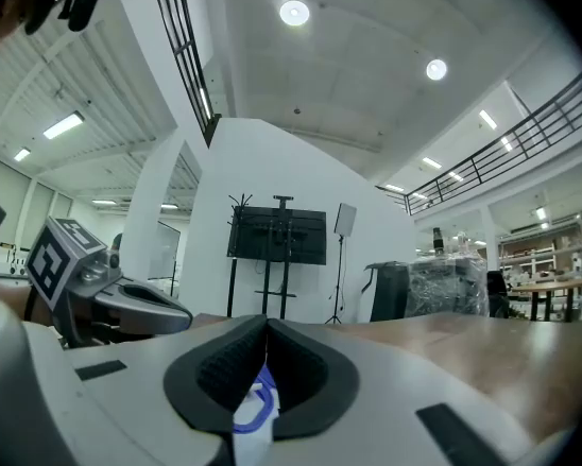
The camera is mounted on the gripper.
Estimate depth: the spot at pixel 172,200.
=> 341 centimeters
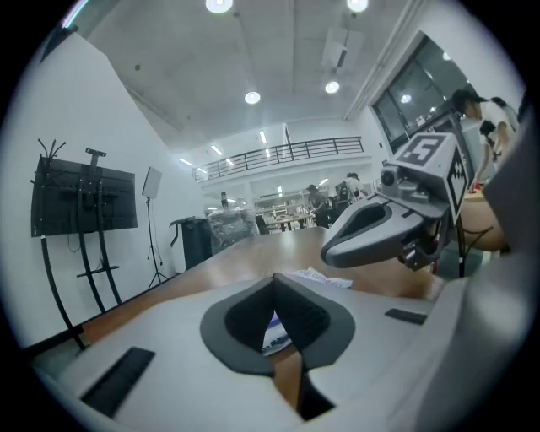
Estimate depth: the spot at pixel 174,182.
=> 228 centimeters
